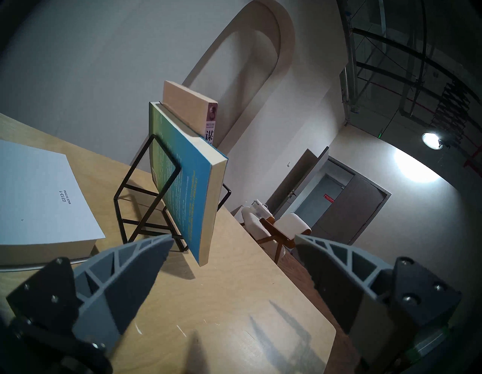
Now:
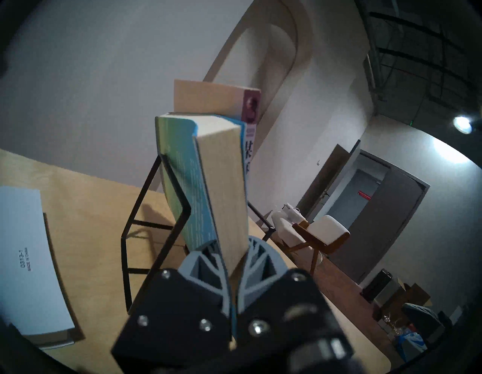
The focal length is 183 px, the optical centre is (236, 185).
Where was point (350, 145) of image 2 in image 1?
[319, 151]
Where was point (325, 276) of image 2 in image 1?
[287, 269]
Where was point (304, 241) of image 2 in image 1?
[270, 235]
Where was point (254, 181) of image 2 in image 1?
[227, 176]
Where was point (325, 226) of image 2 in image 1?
[289, 222]
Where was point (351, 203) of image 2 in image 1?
[316, 205]
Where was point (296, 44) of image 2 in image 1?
[278, 51]
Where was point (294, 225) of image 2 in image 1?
[261, 220]
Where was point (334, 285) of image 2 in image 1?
[295, 279]
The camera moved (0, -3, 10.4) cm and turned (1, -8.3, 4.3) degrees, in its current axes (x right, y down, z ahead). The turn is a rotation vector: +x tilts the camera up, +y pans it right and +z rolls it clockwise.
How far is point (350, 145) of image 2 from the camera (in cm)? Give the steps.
Match in image 1: (319, 151)
Lens distortion: too large to triangulate
Estimated depth ≈ 339.9 cm
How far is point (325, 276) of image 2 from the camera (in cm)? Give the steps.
Match in image 1: (287, 269)
Lens distortion: too large to triangulate
Estimated depth ≈ 265.2 cm
